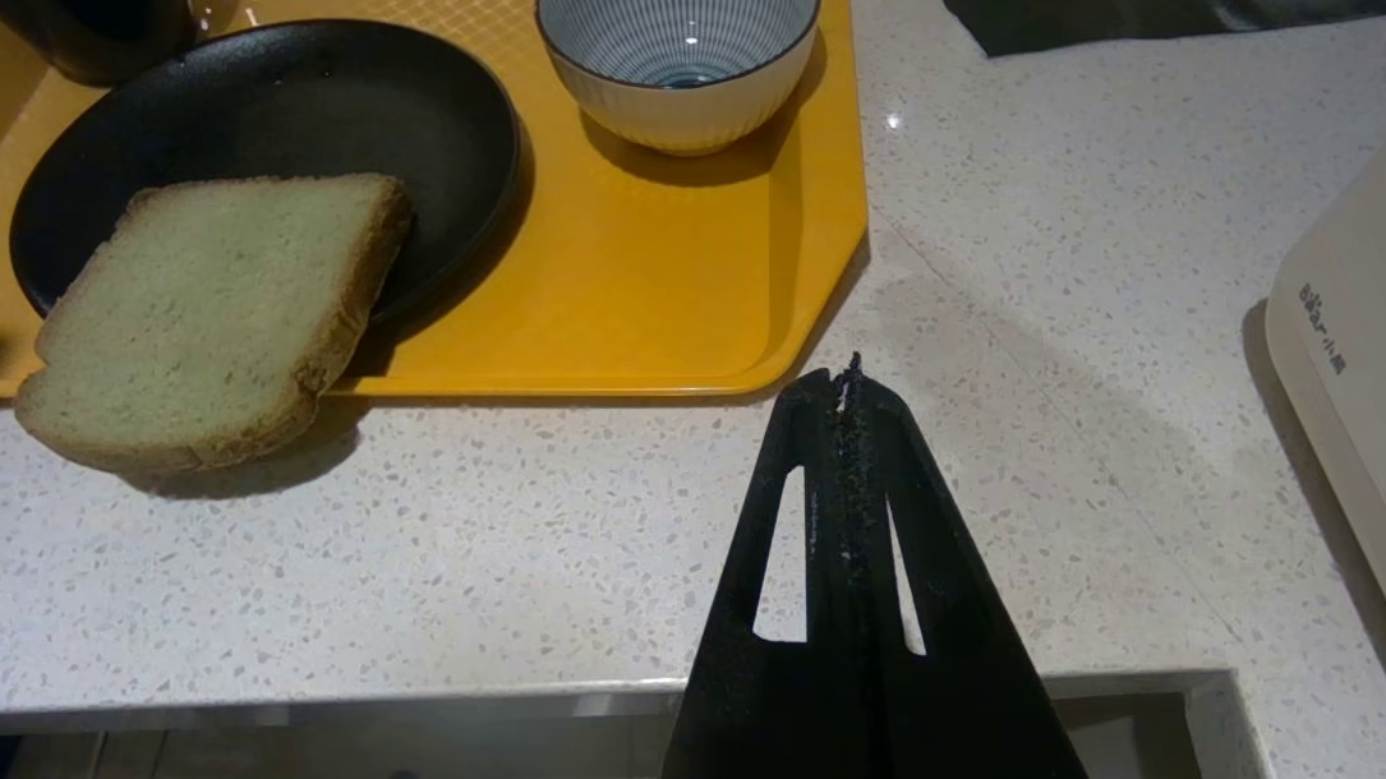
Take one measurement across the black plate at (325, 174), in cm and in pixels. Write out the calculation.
Actual size ≈ 20.0 cm
Edges: (42, 158), (521, 185)
Size in pixels = √((521 - 42)² + (185 - 158)²) = 480 px
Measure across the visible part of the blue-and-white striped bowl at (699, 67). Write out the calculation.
Actual size ≈ 9.4 cm
Edges: (555, 67), (806, 67)
Size in pixels = 806 - 555 = 251 px
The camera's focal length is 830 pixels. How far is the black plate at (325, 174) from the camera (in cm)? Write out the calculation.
Depth = focal length · actual size / size in pixels = 830 · 20.0 / 480 = 34.6 cm
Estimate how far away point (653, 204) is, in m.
0.34
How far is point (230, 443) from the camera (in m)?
0.25
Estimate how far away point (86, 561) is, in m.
0.26
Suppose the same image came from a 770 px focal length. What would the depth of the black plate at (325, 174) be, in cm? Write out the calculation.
Depth = focal length · actual size / size in pixels = 770 · 20.0 / 480 = 32.1 cm
